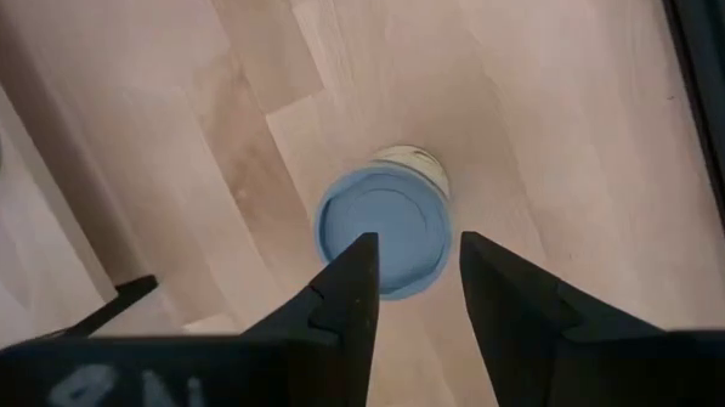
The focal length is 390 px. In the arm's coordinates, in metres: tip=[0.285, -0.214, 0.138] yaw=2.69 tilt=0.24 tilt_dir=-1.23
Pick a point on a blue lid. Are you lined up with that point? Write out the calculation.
Blue lid: at (383, 201)
Where the gripper would land: (435, 201)
Error right in the picture ≈ -0.025 m
Error up in the picture ≈ -0.002 m
Picture right, in the arm's axes = (cos(yaw), sin(yaw)) = (cos(2.69), sin(2.69)) = (-0.900, 0.436)
Picture up, in the arm's axes = (-sin(yaw), cos(yaw)) = (-0.436, -0.900)
Move = error right × picture right + error up × picture up = -0.025 × (-0.900, 0.436) + (-0.002) × (-0.436, -0.900) = (0.023, -0.009) m
Target = tip + move = (0.285, -0.214) + (0.023, -0.009) = (0.308, -0.223) m
Distance to move = √(0.023² + (-0.009)²) = 0.025 m
Lined up (within 0.02 m)? 0.025 ≥ 0.02, so no
